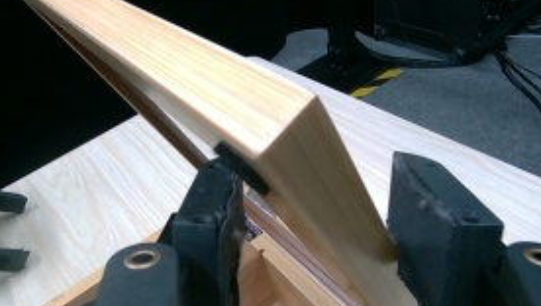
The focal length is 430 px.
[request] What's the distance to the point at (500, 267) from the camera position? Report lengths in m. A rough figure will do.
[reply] 0.07 meters.
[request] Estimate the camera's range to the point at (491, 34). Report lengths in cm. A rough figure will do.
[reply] 163 centimeters.
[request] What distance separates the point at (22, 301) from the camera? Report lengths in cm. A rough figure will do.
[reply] 42 centimeters.
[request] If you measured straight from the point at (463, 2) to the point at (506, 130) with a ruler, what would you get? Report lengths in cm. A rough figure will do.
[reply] 54 centimeters.
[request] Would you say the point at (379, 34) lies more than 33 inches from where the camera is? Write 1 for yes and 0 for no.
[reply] 1
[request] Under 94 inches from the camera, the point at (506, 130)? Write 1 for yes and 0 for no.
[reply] 1
